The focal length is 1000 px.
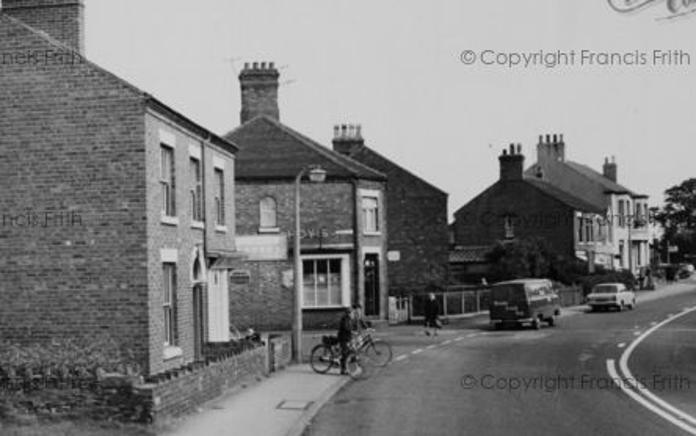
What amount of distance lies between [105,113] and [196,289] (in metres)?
6.57

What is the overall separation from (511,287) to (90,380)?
29089mm

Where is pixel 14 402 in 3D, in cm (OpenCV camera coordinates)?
(-494, 274, 1453)

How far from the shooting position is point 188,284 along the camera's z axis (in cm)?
2243

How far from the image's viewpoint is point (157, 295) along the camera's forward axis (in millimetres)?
19307

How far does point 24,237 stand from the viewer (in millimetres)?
18714

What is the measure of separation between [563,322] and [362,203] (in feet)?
36.5

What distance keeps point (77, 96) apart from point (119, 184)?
188 cm

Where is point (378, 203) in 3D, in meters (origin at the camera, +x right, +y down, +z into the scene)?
(1.33, -0.65, 44.07)

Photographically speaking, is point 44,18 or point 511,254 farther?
point 511,254

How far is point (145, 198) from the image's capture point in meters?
18.6

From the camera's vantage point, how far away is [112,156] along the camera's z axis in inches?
735

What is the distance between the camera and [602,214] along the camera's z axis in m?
77.2

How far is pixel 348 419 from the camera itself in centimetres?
1675

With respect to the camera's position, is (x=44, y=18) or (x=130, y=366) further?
(x=44, y=18)

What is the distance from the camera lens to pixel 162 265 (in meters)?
20.1

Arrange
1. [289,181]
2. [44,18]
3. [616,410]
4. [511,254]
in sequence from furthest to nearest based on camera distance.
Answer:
[511,254] > [289,181] > [44,18] > [616,410]

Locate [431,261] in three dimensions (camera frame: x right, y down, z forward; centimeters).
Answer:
(447, 231, 5411)

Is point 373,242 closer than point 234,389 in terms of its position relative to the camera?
No

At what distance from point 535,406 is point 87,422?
782 centimetres

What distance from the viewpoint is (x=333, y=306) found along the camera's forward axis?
137 feet

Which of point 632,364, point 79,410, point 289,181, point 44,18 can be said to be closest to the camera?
point 79,410

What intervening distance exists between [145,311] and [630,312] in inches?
1509
